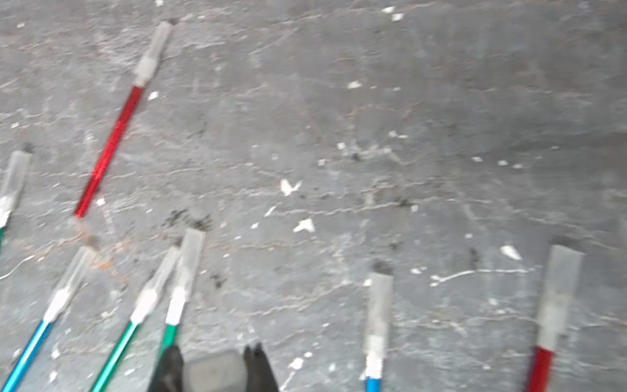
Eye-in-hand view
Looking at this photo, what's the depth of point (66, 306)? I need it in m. 0.269
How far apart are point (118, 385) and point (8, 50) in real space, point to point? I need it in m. 0.245
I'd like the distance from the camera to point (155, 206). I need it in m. 0.277
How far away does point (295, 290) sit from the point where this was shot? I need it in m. 0.273
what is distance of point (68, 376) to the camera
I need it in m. 0.266
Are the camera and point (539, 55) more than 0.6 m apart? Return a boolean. False
